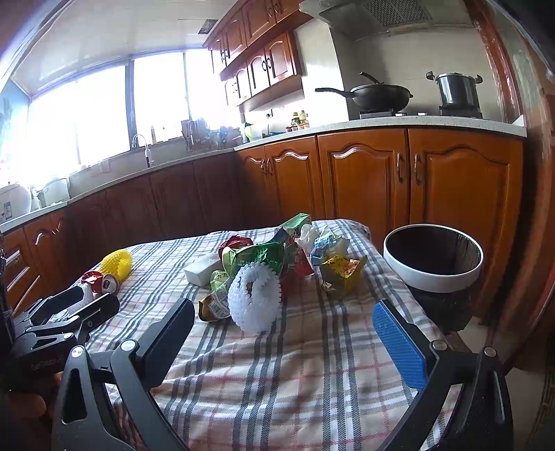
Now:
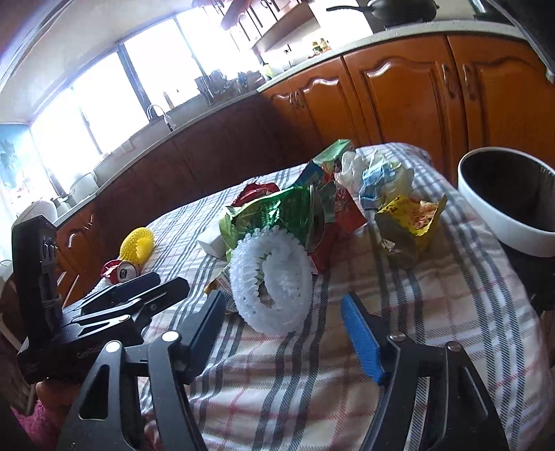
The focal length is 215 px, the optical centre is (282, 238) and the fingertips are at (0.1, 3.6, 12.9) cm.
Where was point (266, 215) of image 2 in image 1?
[257, 255]
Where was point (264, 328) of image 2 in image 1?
[248, 327]
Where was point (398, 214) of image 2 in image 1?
[334, 266]
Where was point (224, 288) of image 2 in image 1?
[215, 302]
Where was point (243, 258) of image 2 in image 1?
[244, 277]
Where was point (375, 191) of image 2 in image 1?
[322, 252]
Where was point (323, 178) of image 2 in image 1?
[288, 240]
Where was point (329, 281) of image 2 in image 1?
[286, 305]
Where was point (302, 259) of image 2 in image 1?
[276, 283]
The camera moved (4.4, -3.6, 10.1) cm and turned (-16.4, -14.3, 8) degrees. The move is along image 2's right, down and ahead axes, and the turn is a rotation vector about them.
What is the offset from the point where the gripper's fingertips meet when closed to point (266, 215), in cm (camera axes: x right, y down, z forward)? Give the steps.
Match in image 1: (257, 255)
Lens distortion: small
With the camera's turn undone = (257, 255) rotated by (16.4, 14.3, -8) degrees = (309, 192)
Shift in x = 309 - 266 = 43 px
Pixels from centre = 309 - 282 = 27 px
Depth = (focal length * move right - pixels from centre * move ahead) / shift = (215 * 4.4 - 27 * 10.1) / 43 = (946 - 272.7) / 43 = 673.3 / 43 = 15.7 cm
Right of the camera = (x - centre x) * depth / focal length = (266 - 282) * 15.7 / 215 = -1.2 cm
Down from the camera = (y - centre y) * depth / focal length = (215 - 238) * 15.7 / 215 = -1.7 cm
From the fingertips = (right, down, depth) - fingertips = (-1.2, -1.7, 15.7) - (0.1, 3.6, 12.9) = (-1.3, -5.3, 2.8) cm
Is that point where the fingertips would close? no
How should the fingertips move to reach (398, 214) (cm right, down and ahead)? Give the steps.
Match in image 1: (334, 266)
Lens distortion: too large to triangulate
Estimated depth ≈ 15.7 cm
Right of the camera ≈ 9.5 cm
Down from the camera ≈ -1.9 cm
From the fingertips = (right, down, depth) - fingertips = (9.5, -1.9, 15.7) - (0.1, 3.6, 12.9) = (9.4, -5.5, 2.8) cm
Is that point where the fingertips would close? no
